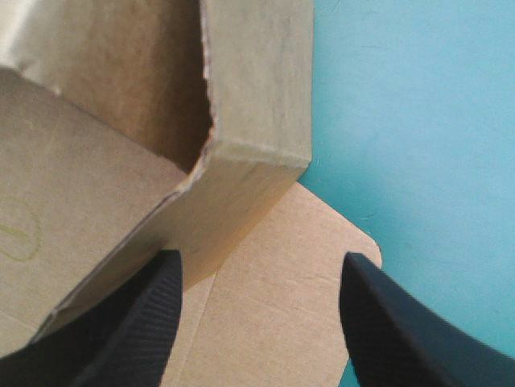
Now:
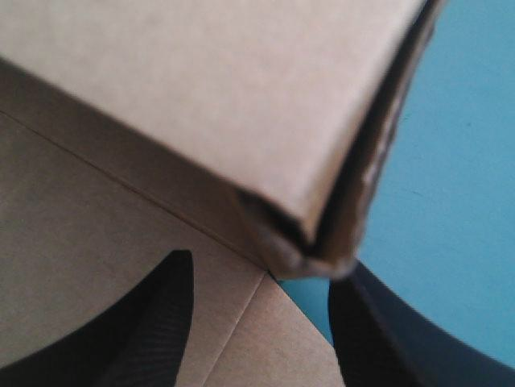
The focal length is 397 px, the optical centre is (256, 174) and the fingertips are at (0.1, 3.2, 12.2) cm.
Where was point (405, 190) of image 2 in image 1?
[364, 46]
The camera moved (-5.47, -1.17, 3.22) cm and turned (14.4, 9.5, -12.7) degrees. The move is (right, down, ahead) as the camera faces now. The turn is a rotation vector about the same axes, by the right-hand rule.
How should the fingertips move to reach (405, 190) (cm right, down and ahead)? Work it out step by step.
Match in image 1: (364, 46)
Lens distortion: small
Corrected for the turn = (364, 46) rotated by (-14.4, -9.5, 12.7) degrees = (306, 169)
Shift in x = 306 - 405 = -99 px
Pixels from centre = 306 - 256 = 50 px
Depth = (focal length * move right - pixels from centre * move ahead) / shift = (397 * (-5.47) - 50 * 3.22) / (-99) = (-2171.59 - 161) / (-99) = -2332.59 / (-99) = 23.6 cm
Right of the camera = (x - centre x) * depth / focal length = (405 - 256) * 23.6 / 397 = 8.9 cm
Down from the camera = (y - centre y) * depth / focal length = (190 - 174) * 23.6 / 397 = 1.0 cm
Offset = (right, down, depth) - fingertips = (8.9, 1.0, 23.6) - (0.1, 3.2, 12.2) = (8.8, -2.2, 11.4) cm
Between the fingers? no
